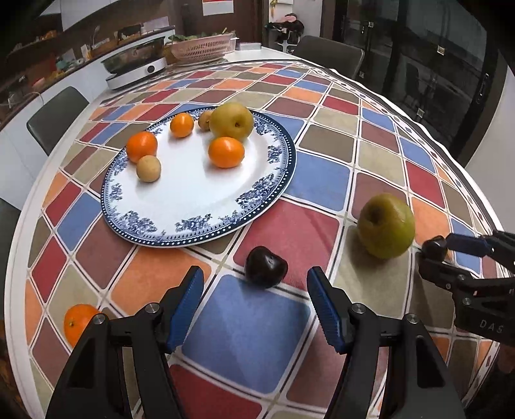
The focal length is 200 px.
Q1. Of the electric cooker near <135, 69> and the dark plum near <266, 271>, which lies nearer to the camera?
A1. the dark plum

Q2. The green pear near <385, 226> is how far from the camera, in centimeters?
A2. 11.1 centimeters

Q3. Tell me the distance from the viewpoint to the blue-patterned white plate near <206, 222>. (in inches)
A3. 5.7 inches

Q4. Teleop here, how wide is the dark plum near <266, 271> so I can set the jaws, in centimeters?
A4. 2.6 centimeters

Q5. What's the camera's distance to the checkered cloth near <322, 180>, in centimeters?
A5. 18.4 centimeters

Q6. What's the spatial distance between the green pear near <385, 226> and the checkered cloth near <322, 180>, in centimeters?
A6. 8.7 centimeters

